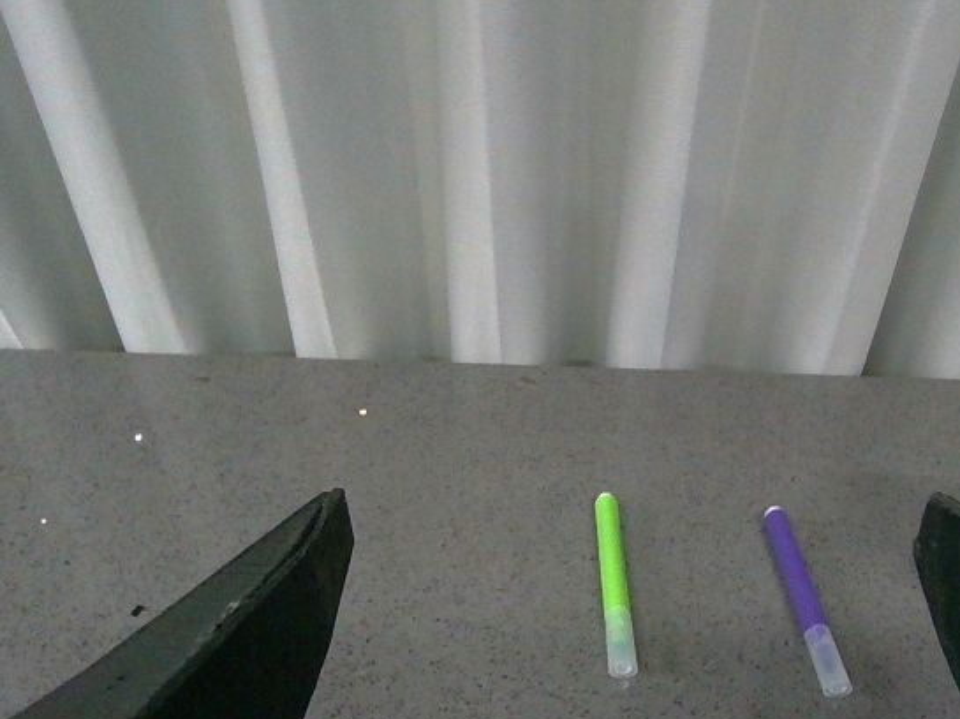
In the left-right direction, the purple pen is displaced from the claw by 5.4 in right.
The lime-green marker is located 13.2 in from the end effector's fingertips.
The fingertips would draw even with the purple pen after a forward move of 8.6 in.
